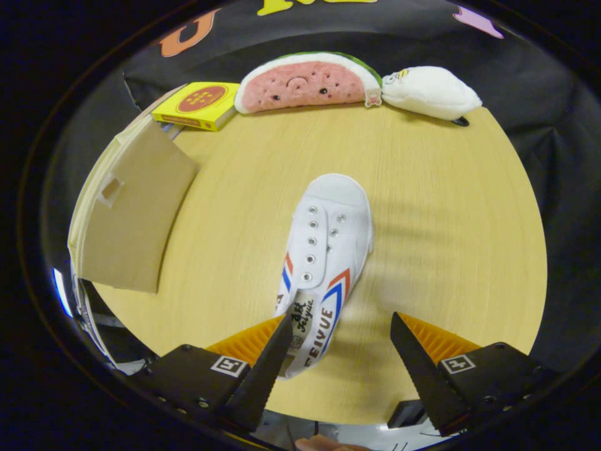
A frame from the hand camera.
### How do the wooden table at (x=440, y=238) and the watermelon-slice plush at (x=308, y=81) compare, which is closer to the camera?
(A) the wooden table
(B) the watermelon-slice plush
(A)

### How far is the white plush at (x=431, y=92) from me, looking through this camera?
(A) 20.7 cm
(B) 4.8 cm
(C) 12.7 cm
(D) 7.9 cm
(A)

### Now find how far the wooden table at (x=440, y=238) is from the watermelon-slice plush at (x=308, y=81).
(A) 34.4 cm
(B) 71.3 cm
(A)

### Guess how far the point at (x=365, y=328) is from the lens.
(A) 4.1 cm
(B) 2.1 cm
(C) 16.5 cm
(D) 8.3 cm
(C)

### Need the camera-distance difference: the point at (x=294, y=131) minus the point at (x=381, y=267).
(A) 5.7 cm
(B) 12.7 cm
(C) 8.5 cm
(B)

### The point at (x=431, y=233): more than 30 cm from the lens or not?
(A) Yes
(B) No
(B)

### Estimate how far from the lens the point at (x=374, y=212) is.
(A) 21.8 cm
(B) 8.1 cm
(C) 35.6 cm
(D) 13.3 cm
(A)

